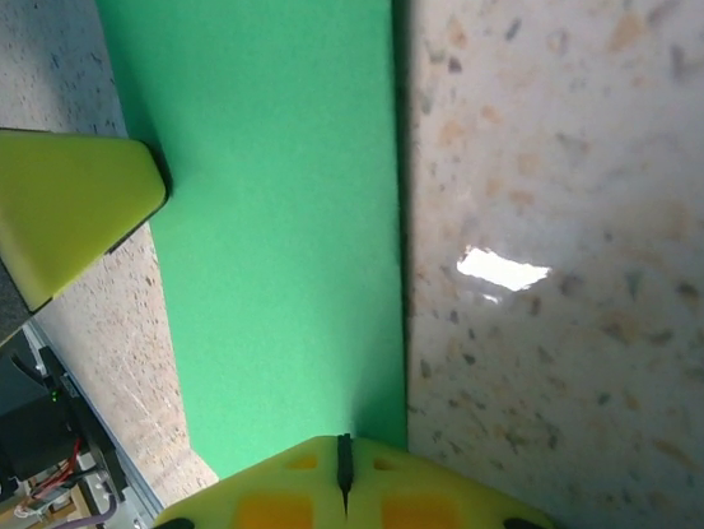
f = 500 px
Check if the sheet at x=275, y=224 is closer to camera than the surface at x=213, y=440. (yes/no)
Yes
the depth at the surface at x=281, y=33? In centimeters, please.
7.0 centimeters
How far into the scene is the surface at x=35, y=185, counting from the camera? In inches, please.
3.7 inches
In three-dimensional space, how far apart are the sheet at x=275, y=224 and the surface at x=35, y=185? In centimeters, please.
4.9 centimeters
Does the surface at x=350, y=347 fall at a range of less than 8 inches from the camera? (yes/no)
Yes
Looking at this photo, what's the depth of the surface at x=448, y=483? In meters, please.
0.071 meters
